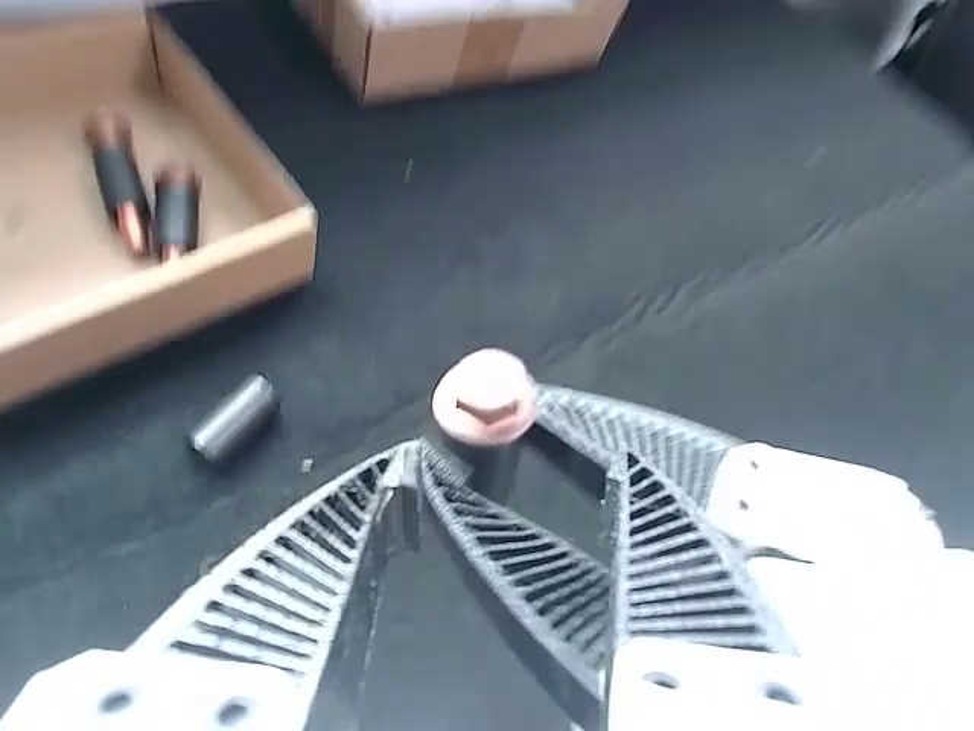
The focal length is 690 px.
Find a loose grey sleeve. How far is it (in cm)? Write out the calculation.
Location: (233, 419)
Endpoints: (200, 454), (273, 387)
Span in pixels = √((273 - 200)² + (454 - 387)²) = 99 px
True span ≈ 3.8 cm
Distance = focal length · true span / span in pixels = 690 · 3.8 / 99 = 26.5 cm
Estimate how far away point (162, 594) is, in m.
0.237
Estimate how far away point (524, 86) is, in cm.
44.6
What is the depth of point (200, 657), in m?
0.082
